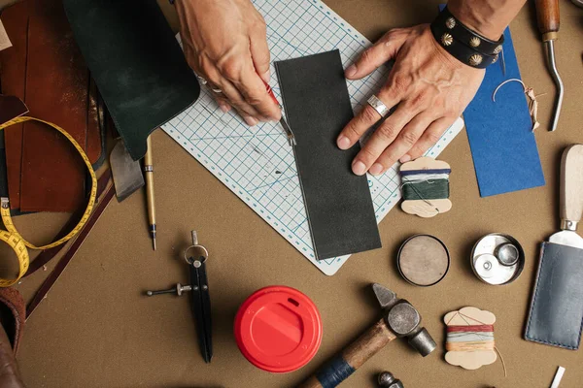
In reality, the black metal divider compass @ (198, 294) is 6.3 centimetres wide.
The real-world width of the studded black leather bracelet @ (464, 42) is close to 3.2 centimetres.
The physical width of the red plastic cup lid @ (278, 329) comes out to 8.2 centimetres.
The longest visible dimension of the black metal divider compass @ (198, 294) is 13.4 centimetres.
